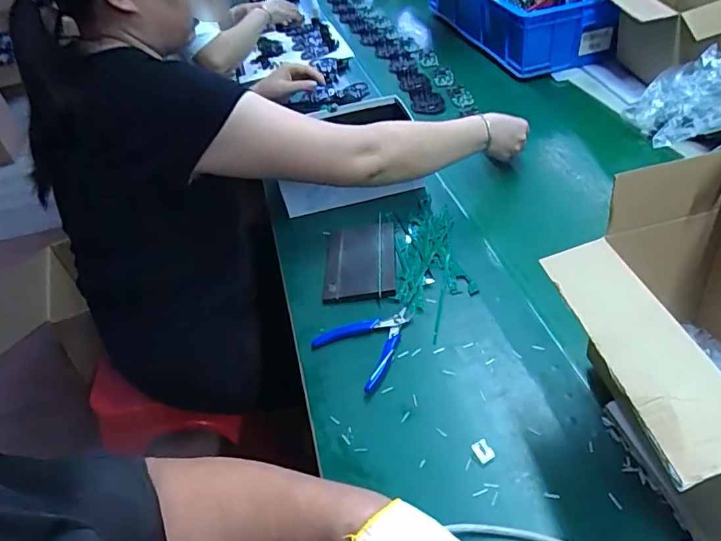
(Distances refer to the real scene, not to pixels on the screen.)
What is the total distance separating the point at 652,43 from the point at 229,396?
1.165 metres

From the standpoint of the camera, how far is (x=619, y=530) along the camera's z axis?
1.411 ft

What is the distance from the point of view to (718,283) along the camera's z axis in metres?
0.495

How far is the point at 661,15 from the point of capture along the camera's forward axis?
42.06 inches

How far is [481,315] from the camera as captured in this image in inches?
24.85

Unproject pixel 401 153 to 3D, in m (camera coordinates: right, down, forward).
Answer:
(0.057, -0.161, 0.698)

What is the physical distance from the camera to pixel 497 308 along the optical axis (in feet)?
2.081

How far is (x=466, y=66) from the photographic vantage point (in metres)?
1.168

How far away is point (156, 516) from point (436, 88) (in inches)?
40.68

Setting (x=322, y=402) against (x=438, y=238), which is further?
(x=438, y=238)

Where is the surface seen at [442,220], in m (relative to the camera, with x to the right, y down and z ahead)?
(0.127, -0.077, 0.774)

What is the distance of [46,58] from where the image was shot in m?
0.653

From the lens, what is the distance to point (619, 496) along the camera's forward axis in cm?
45.1

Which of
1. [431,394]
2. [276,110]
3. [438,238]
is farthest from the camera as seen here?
[438,238]

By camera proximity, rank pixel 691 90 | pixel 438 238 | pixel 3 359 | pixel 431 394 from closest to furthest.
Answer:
pixel 431 394 < pixel 438 238 < pixel 691 90 < pixel 3 359

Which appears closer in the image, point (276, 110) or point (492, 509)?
point (492, 509)

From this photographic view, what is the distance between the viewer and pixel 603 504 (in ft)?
1.472

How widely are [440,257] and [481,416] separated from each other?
252 mm

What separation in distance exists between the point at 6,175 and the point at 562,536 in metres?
2.752

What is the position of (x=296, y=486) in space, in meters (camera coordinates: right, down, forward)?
(-0.048, 0.165, 0.392)

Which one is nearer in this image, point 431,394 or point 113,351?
point 431,394

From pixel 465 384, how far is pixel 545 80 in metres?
0.868

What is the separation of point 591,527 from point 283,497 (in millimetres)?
271
